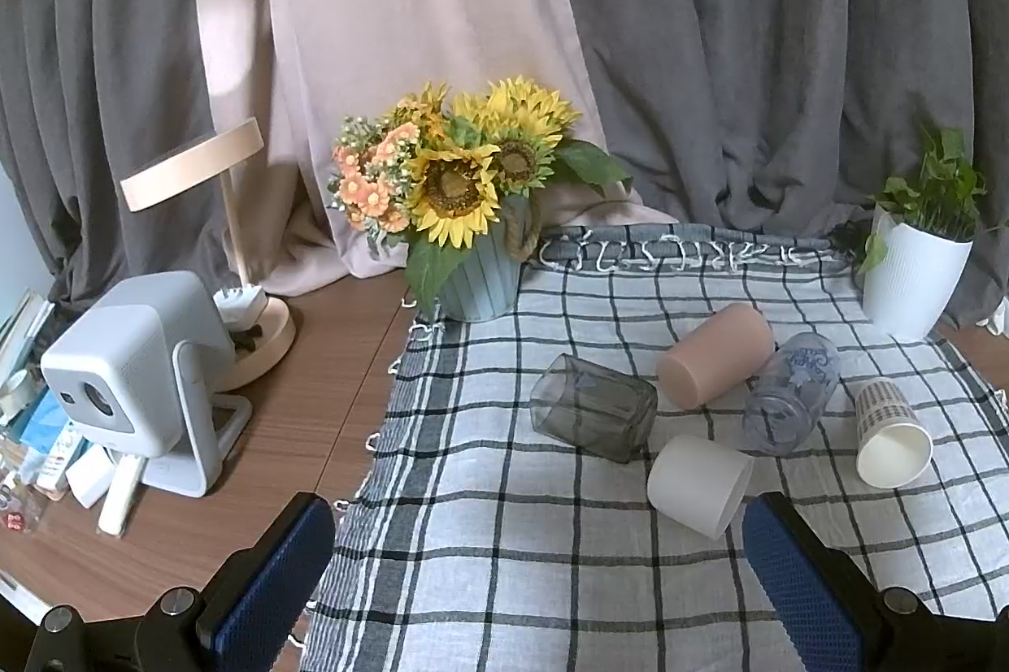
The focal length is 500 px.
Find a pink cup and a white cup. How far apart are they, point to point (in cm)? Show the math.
Pink cup: at (715, 355), depth ≈ 43.3 cm
White cup: at (699, 484), depth ≈ 32.3 cm
Offset in the image plane ≈ 10.2 cm
Depth offset = 43.3 − 32.3 = 11.0 cm
Straight-line distance = √(offset in the image plane² + depth offset²) = √(10.2² + 11.0²) = 15.0 cm
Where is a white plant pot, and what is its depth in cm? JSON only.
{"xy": [912, 279], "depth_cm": 46.0}
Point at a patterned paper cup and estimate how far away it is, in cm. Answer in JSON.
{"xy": [891, 433], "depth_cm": 33.5}
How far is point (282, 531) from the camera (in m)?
0.08
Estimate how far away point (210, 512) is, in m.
0.38
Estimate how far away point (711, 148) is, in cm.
56.7
